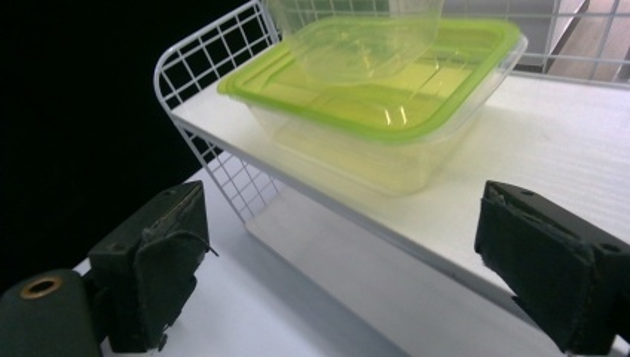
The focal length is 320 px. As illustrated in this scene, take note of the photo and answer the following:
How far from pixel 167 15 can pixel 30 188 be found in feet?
2.308

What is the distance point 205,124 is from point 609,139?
276 millimetres

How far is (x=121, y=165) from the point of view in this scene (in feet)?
3.845

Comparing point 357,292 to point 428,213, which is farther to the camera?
point 357,292

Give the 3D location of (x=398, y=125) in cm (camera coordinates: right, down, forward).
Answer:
(3.5, -2.2, 13.4)

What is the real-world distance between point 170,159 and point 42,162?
1.305ft

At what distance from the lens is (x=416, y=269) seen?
1.091 feet

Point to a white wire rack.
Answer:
[223, 60]

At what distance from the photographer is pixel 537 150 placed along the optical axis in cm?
16.5

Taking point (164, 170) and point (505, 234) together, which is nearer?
point (505, 234)

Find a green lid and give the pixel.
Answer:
(372,95)

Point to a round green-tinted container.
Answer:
(357, 37)

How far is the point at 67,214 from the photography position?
1.093 m

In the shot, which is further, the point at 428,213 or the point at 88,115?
the point at 88,115

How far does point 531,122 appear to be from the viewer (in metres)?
0.179

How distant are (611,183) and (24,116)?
4.176ft

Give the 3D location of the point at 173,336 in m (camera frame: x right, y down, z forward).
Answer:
(-0.165, 0.186, 0.376)

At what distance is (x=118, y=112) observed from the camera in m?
1.103

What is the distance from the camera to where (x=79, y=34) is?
0.945m

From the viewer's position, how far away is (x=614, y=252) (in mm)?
61
